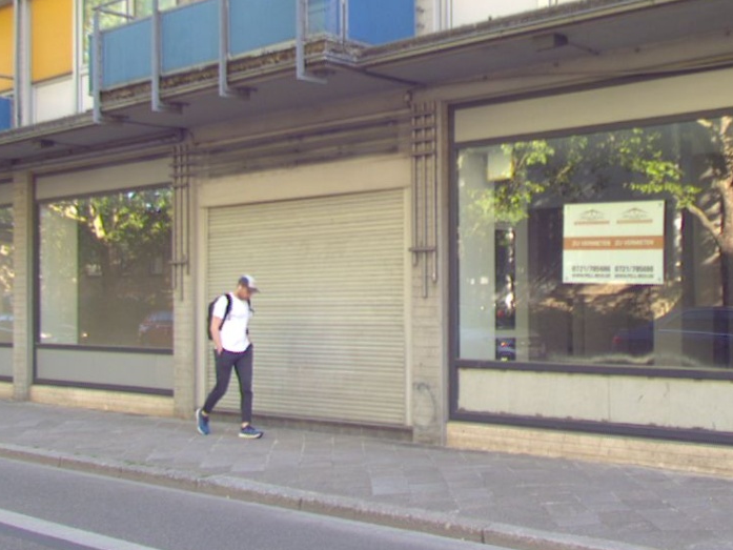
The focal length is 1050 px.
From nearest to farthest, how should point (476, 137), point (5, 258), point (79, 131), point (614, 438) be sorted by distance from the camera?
point (614, 438) → point (476, 137) → point (79, 131) → point (5, 258)

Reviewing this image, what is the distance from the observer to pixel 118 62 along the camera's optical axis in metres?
11.8

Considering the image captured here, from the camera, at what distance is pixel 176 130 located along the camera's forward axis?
43.3ft

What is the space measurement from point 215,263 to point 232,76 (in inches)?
122

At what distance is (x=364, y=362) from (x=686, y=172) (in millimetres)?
5776

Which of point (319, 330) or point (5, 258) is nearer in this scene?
point (319, 330)

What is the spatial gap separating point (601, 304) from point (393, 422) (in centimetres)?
1036

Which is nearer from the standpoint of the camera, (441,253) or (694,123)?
(694,123)

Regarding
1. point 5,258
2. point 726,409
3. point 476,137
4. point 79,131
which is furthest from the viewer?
point 5,258

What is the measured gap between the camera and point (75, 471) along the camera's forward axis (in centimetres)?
1047

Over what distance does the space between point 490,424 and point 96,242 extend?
1323 cm

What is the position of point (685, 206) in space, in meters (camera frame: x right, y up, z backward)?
(4.35, 0.90, -14.21)

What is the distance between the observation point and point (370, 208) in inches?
442

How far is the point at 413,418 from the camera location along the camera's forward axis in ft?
35.2

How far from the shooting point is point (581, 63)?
9323mm

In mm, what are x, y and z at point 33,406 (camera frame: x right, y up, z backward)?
(-4915, -1886, -15620)

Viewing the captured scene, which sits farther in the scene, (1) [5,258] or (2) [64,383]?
(1) [5,258]

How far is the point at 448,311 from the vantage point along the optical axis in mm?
10381

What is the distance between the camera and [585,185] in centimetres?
1688

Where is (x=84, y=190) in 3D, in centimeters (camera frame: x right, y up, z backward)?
(-397, 116, -1498)

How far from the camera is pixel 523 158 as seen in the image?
36.6 feet

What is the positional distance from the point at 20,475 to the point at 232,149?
4.54 m

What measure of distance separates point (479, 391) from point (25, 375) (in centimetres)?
837
